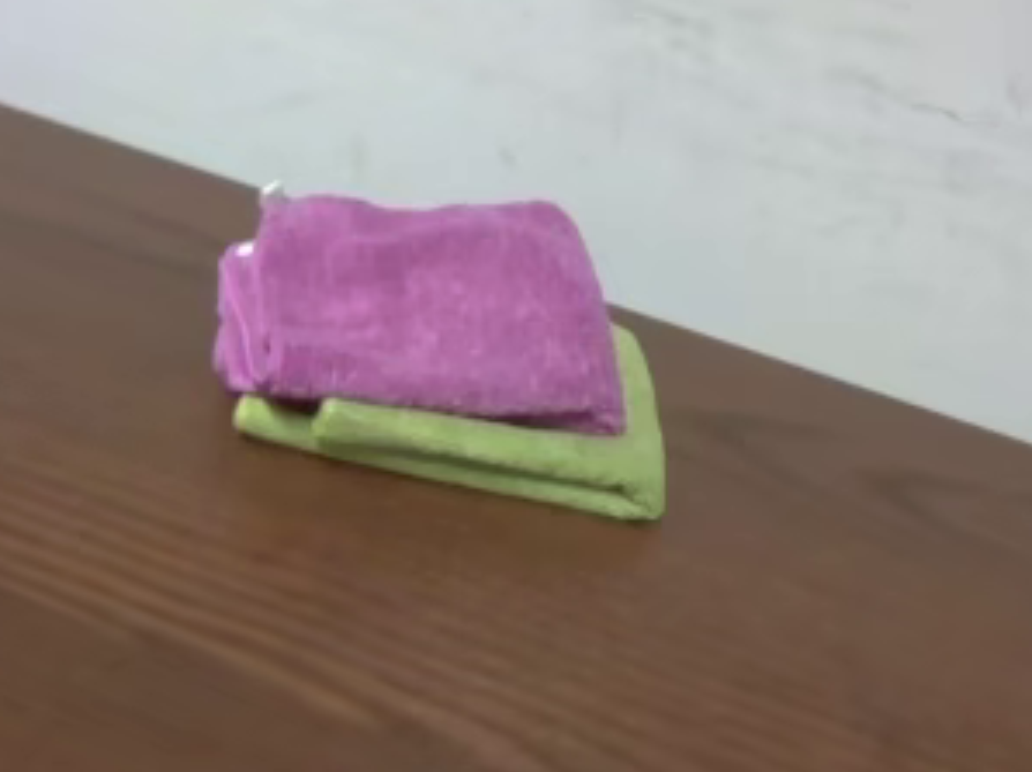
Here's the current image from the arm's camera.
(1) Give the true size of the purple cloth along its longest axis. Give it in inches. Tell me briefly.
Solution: 6.0 inches, roughly.
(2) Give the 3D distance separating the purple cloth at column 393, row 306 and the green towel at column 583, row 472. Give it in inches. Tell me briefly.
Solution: roughly 3.9 inches
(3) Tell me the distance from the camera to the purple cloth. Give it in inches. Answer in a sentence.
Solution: It's about 17.3 inches away.
